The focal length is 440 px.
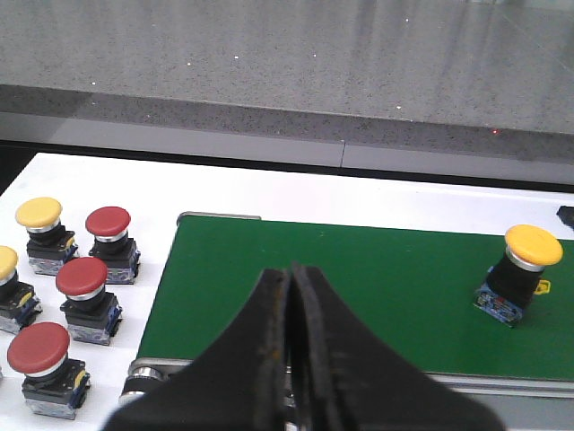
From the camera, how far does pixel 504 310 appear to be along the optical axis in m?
0.344

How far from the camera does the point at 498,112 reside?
1.916 feet

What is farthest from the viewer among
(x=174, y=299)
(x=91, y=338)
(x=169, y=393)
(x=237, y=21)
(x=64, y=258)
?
(x=237, y=21)

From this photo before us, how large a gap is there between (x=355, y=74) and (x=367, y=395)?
2.074ft

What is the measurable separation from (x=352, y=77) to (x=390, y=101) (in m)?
0.084

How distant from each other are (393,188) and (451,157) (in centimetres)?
8.6

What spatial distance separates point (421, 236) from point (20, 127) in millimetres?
527

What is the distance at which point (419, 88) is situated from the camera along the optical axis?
62.9cm

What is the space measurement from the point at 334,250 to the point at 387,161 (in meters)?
0.244

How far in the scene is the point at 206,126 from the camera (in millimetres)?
571

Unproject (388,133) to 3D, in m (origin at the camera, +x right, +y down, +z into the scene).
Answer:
(0.129, -0.080, 0.565)

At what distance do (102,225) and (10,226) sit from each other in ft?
0.547

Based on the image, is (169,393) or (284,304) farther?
(284,304)

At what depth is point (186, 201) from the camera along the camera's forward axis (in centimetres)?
54.4

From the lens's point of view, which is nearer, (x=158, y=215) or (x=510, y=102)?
(x=158, y=215)

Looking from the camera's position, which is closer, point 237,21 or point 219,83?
point 219,83

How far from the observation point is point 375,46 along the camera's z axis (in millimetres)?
755

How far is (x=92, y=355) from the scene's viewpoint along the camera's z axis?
1.237 feet

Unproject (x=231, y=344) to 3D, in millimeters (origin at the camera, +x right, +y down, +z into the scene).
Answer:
(-10, 26, 77)

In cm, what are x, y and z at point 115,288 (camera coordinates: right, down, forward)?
(-16.9, 9.1, 43.2)

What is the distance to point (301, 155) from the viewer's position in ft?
1.974

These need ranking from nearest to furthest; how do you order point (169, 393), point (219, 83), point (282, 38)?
point (169, 393) < point (219, 83) < point (282, 38)

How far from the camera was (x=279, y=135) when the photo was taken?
57.6cm
